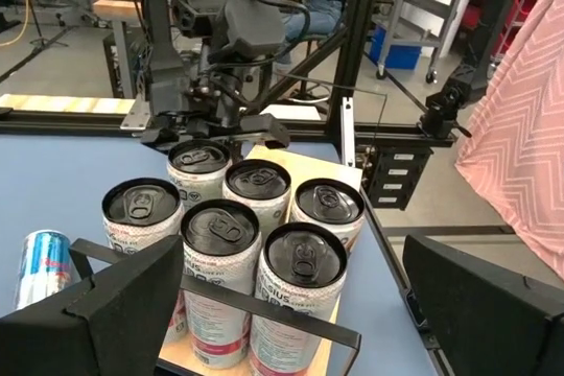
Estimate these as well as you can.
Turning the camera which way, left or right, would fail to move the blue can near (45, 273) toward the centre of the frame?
right
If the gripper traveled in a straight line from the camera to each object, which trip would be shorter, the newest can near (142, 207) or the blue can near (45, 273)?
the newest can
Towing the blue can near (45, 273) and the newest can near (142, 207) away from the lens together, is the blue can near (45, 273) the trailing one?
no
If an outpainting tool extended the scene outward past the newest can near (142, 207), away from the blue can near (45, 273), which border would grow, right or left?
right
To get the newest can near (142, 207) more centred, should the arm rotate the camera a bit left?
yes
